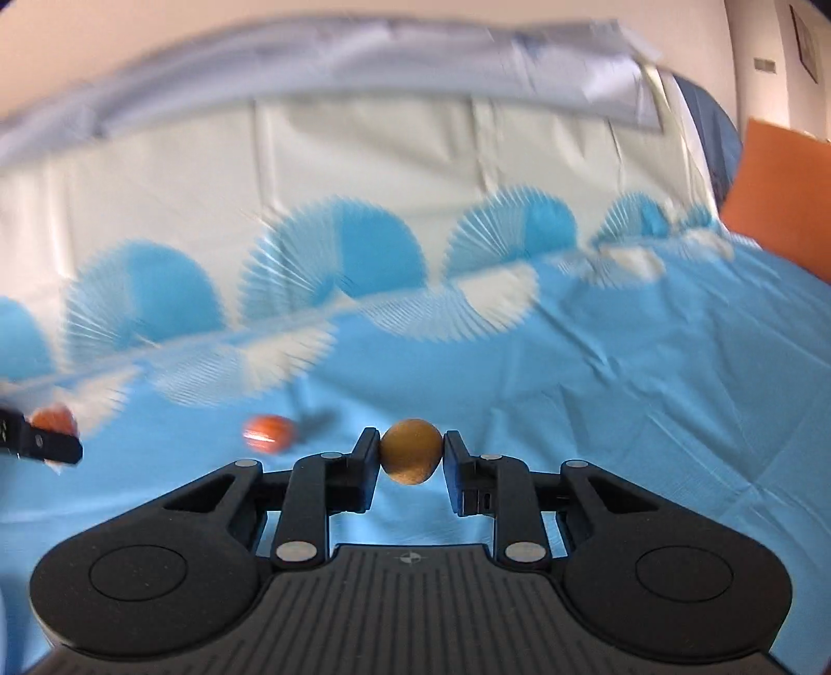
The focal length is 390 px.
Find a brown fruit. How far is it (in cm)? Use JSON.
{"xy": [412, 450], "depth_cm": 12.5}
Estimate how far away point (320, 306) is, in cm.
51.3
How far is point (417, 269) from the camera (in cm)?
54.0
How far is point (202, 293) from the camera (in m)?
0.45
